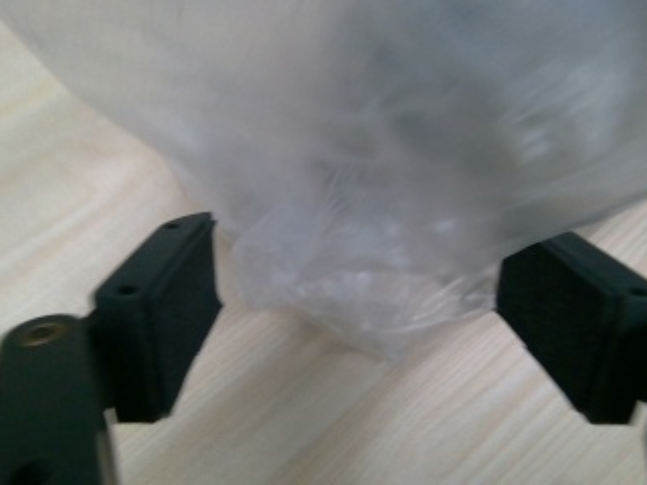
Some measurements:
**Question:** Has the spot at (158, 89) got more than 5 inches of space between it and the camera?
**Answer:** Yes

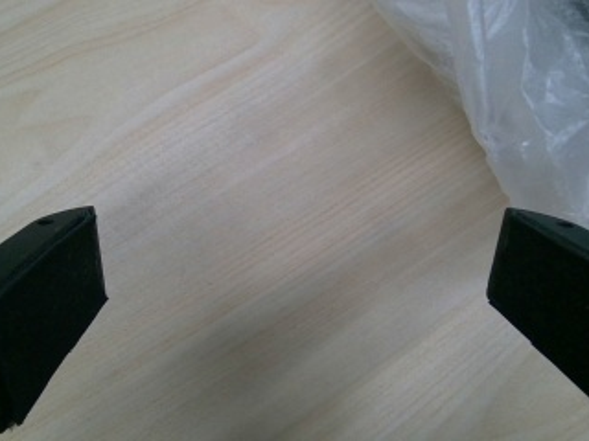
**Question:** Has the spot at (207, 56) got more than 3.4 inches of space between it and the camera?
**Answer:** Yes

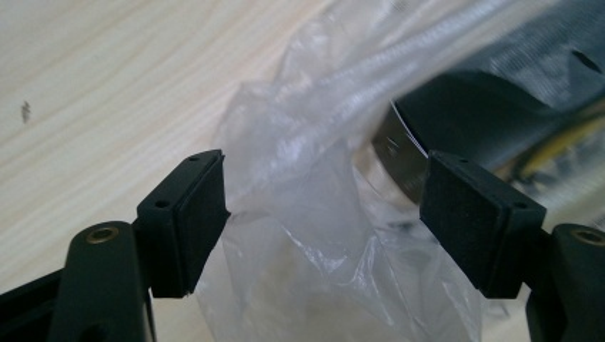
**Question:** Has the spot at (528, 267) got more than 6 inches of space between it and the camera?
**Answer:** No

